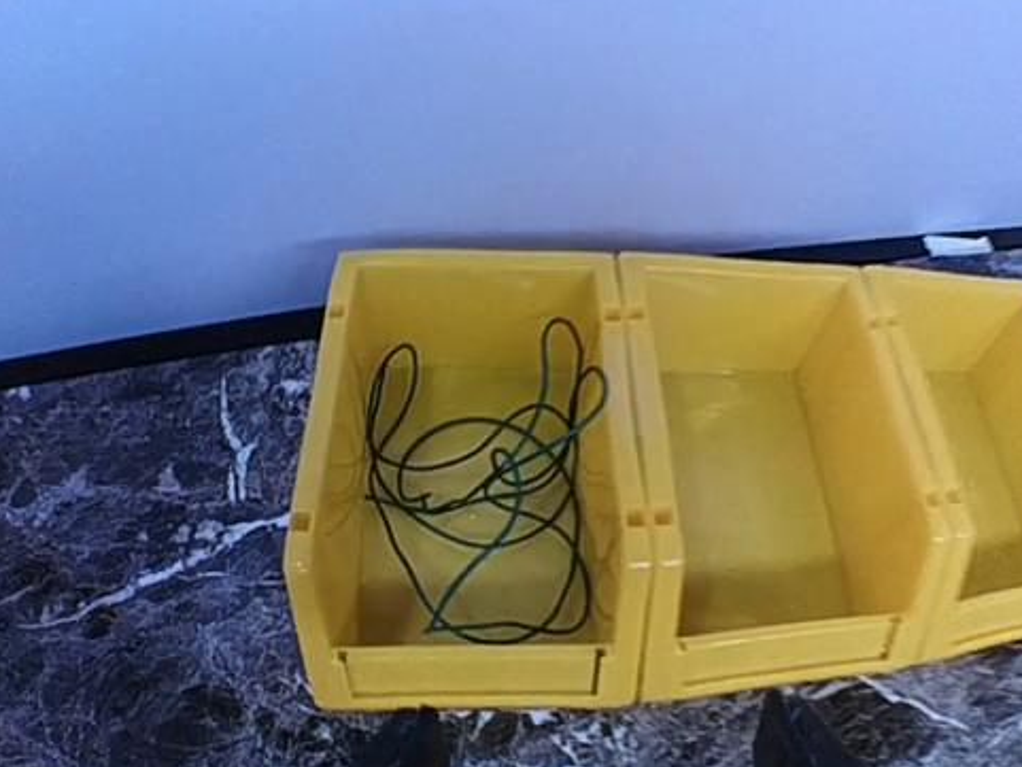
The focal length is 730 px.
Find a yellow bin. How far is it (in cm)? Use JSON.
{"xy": [472, 309], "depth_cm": 32.2}
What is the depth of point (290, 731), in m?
0.25
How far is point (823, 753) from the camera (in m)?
0.07
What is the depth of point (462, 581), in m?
0.30
